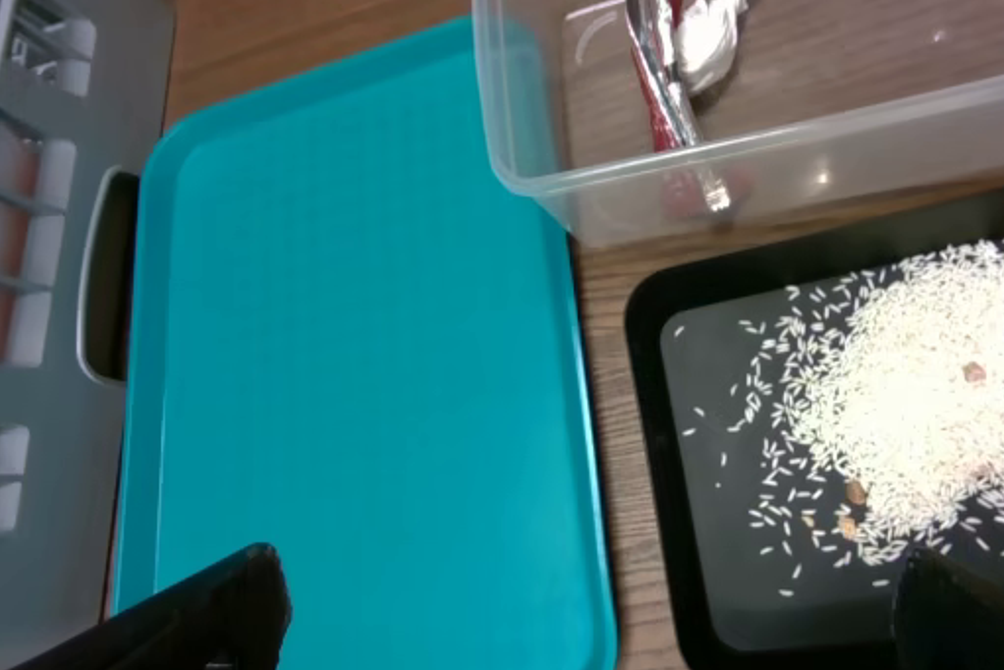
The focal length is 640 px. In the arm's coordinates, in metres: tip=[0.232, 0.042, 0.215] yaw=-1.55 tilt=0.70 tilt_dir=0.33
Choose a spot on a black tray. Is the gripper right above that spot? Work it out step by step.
Black tray: pixel (771, 645)
Spot straight below the gripper: (706, 523)
Offset right in the picture ≈ 0.027 m
Offset up in the picture ≈ -0.053 m
Picture right, in the arm's axes = (cos(yaw), sin(yaw)) = (cos(-1.55), sin(-1.55)) = (0.021, -1.000)
Picture up, in the arm's axes = (-sin(yaw), cos(yaw)) = (1.000, 0.021)
Move = offset right × picture right + offset up × picture up = 0.027 × (0.021, -1.000) + (-0.053) × (1.000, 0.021) = (-0.052, -0.028) m
New position = tip + move = (0.232, 0.042) + (-0.052, -0.028) = (0.180, 0.014) m
Length of the move = √((-0.052)² + (-0.028)²) = 0.059 m
Lined up (within 0.02 m)? 0.059 ≥ 0.02, so no
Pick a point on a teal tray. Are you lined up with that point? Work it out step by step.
Teal tray: pixel (360, 431)
Spot straight below the gripper: (706, 523)
Offset right in the picture ≈ -0.196 m
Offset up in the picture ≈ 0.049 m
Picture right, in the arm's axes = (cos(yaw), sin(yaw)) = (cos(-1.55), sin(-1.55)) = (0.021, -1.000)
Picture up, in the arm's axes = (-sin(yaw), cos(yaw)) = (1.000, 0.021)
Move = offset right × picture right + offset up × picture up = -0.196 × (0.021, -1.000) + 0.049 × (1.000, 0.021) = (0.045, 0.197) m
New position = tip + move = (0.232, 0.042) + (0.045, 0.197) = (0.277, 0.239) m
Length of the move = √(0.045² + 0.197²) = 0.202 m
Lined up (within 0.02 m)? 0.202 ≥ 0.02, so no
